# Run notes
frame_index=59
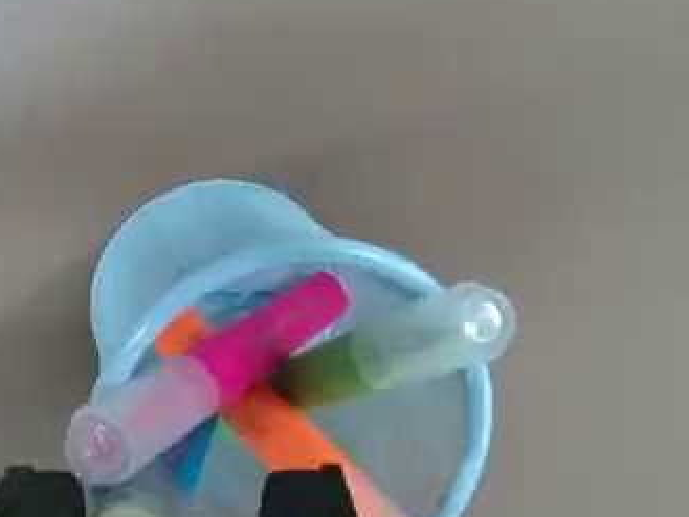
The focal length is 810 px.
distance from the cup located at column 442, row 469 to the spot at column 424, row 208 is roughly 10.5 cm
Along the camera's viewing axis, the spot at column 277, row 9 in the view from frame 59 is 24.2 cm out.
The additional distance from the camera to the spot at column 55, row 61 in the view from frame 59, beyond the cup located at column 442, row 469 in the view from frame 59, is 3.1 cm.
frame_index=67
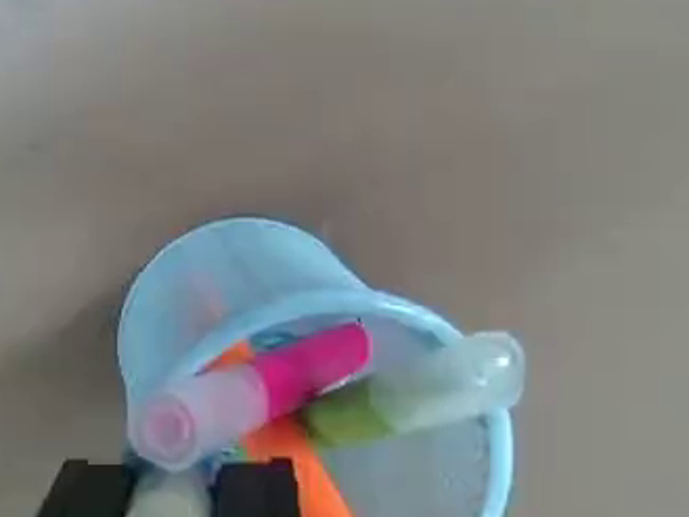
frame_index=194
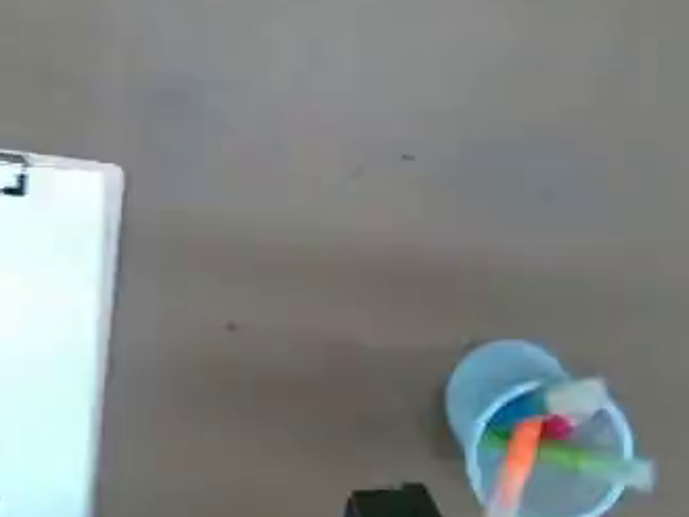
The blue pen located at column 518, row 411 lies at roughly 49.7 cm from the camera.
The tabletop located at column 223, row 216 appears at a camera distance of 53.2 cm.
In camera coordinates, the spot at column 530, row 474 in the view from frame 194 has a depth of 49.4 cm.
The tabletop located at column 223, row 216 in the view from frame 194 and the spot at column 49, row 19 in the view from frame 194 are 17.2 cm apart.
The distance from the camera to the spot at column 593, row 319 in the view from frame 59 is 30.8 cm.
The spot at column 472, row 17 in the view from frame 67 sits 26.3 cm from the camera.
